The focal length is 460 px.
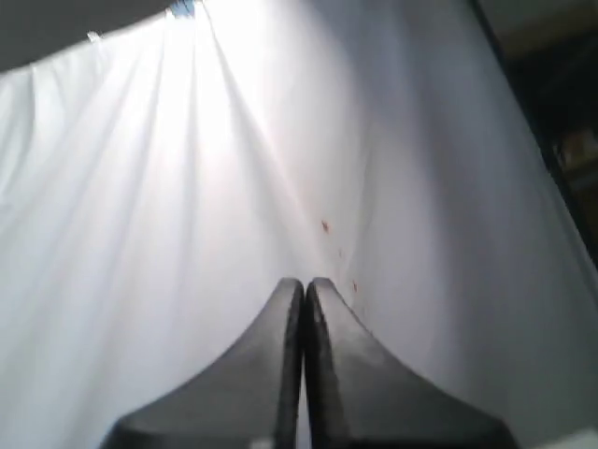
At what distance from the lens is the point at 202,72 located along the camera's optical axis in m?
1.01

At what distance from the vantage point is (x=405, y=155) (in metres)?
0.99

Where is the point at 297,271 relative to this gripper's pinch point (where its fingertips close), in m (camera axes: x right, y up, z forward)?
(-0.002, -0.102, 0.829)

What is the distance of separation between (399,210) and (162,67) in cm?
60.4

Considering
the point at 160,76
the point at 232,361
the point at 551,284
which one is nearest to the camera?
the point at 232,361

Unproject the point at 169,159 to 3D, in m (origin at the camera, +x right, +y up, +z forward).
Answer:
(-0.279, 0.101, 1.002)

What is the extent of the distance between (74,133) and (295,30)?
0.54 m

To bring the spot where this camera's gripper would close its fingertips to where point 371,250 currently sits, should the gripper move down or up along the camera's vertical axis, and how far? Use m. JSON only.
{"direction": "down", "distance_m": 0.060}

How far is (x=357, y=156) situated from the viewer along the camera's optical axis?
1003 mm

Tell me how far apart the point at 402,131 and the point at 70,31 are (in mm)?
809

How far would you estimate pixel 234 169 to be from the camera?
988 millimetres

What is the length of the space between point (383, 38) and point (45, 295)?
0.90 m

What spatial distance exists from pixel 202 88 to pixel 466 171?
593mm

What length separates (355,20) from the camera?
99.7cm

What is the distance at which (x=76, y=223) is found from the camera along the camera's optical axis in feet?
3.29

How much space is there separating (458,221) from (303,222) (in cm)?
32.3

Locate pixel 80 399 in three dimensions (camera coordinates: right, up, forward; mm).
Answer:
(-446, -397, 955)

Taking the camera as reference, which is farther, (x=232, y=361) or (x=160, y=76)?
(x=160, y=76)

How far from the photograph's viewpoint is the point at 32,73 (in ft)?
3.44

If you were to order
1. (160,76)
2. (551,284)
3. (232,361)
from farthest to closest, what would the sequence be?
(160,76) → (551,284) → (232,361)

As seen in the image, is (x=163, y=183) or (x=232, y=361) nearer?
(x=232, y=361)

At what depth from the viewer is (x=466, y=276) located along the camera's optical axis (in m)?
0.95

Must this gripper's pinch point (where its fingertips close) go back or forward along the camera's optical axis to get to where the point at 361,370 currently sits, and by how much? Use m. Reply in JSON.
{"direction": "back", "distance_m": 0.047}

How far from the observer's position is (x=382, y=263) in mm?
975

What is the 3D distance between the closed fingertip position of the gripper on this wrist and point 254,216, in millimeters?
857

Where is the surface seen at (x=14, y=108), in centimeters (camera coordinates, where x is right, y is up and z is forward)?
(-65.0, 22.3, 106.6)
